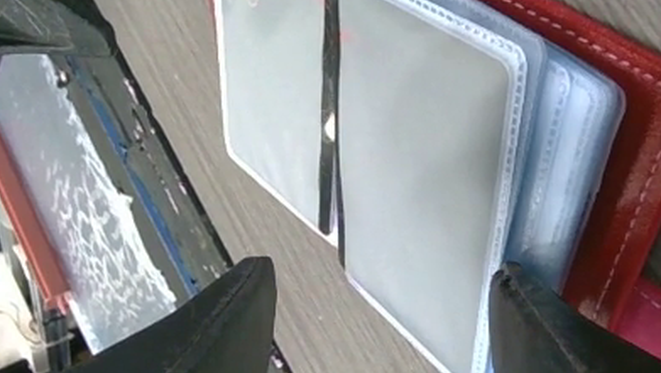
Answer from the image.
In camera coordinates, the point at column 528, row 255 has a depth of 13.8 centimeters.
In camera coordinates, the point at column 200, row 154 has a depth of 31.5 centimeters.
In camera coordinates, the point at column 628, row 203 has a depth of 12.1 centimeters.
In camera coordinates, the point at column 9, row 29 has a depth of 22.9 centimeters.
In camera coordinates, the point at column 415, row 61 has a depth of 14.3 centimeters.
